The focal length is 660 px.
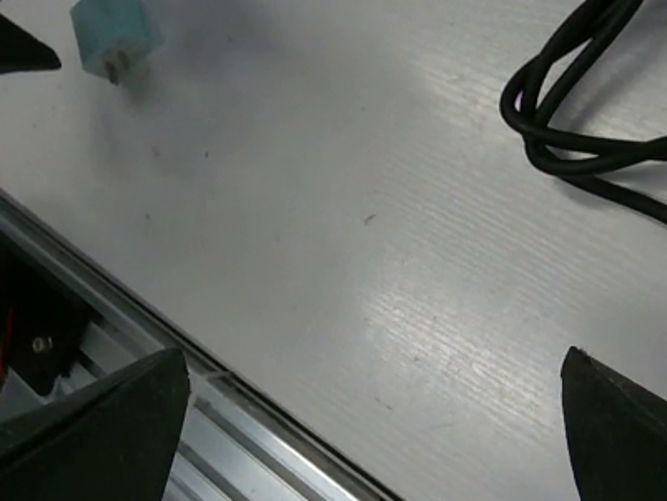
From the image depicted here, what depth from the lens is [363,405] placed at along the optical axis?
1.039ft

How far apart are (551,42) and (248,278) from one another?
200 mm

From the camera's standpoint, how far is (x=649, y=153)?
23.1 centimetres

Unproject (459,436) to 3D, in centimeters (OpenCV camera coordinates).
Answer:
(5.7, 8.4, 28.6)

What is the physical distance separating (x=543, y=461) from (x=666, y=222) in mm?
110

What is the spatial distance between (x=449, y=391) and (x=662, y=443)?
208 mm

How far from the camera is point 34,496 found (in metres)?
0.091

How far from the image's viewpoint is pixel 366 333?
1.050 ft

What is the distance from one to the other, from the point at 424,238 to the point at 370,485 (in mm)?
122

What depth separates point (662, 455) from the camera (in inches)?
3.40

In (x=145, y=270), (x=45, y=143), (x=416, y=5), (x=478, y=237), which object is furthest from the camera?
(x=45, y=143)

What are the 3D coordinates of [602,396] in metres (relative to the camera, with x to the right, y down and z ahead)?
(0.049, 0.027, 0.114)

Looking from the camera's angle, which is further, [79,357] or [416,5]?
[79,357]

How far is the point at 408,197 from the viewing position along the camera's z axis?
31.5 cm

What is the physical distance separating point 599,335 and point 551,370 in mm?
25

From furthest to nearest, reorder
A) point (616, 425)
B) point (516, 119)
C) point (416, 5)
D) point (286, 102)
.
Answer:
1. point (286, 102)
2. point (416, 5)
3. point (516, 119)
4. point (616, 425)

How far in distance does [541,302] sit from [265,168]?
0.172m

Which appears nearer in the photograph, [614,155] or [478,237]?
[614,155]

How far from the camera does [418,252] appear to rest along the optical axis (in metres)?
0.309

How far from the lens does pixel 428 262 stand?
305 millimetres

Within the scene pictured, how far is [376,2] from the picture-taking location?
1.111ft

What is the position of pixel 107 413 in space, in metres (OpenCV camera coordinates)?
(-0.038, 0.028, 0.114)

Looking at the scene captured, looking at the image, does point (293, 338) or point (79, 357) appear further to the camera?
point (79, 357)
